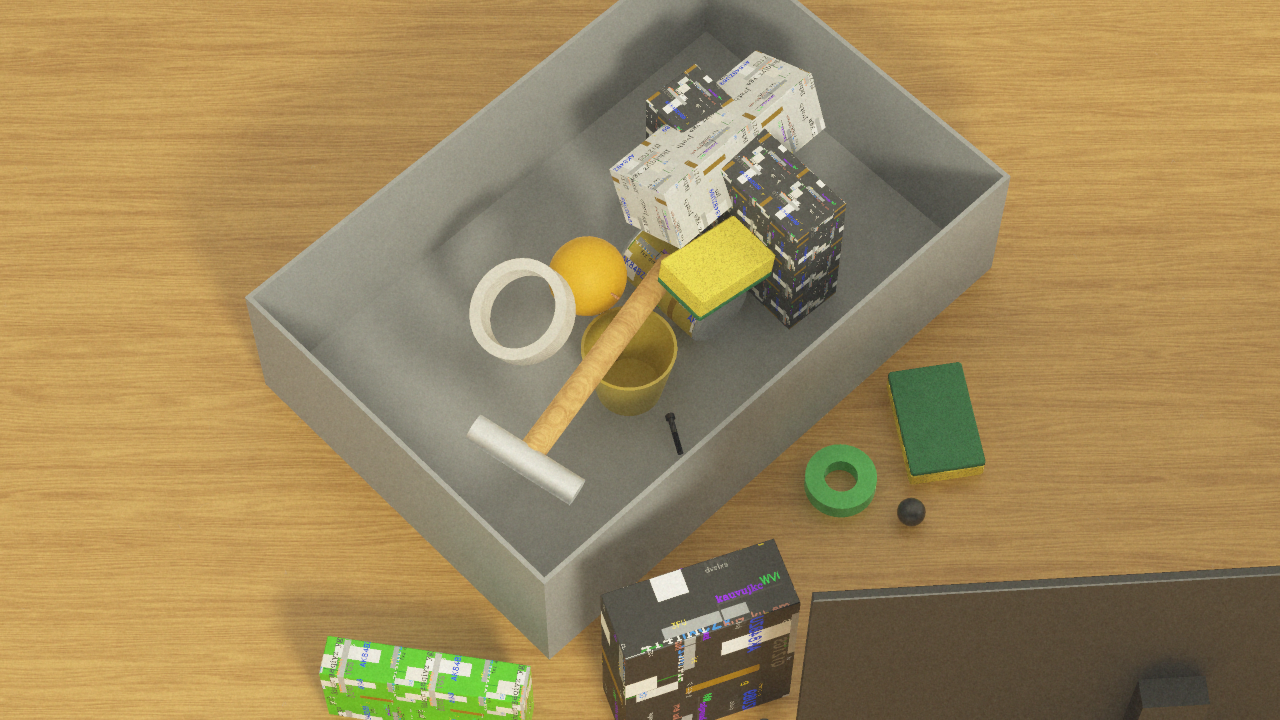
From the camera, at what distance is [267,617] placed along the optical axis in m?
2.72

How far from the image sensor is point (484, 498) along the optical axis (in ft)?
9.12

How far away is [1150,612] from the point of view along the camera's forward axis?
89.62 inches

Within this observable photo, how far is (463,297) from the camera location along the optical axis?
2.88 meters

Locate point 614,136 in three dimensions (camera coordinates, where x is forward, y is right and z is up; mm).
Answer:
(2972, -26, 226)

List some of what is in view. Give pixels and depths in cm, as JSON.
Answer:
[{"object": "sponge", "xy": [716, 268], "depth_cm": 274.8}]

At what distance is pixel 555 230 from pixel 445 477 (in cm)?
29.1

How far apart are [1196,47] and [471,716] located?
1.05 metres

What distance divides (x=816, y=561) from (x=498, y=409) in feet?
1.12

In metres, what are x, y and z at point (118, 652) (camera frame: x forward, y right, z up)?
(2.707, -0.480, -0.269)

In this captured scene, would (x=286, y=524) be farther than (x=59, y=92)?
No

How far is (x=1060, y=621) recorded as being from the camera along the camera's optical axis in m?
2.28

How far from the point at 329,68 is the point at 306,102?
4.7 cm

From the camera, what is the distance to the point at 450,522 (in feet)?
8.71

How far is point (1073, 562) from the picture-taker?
2751 mm

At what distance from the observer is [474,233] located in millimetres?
2917

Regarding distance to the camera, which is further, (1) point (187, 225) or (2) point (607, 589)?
(1) point (187, 225)
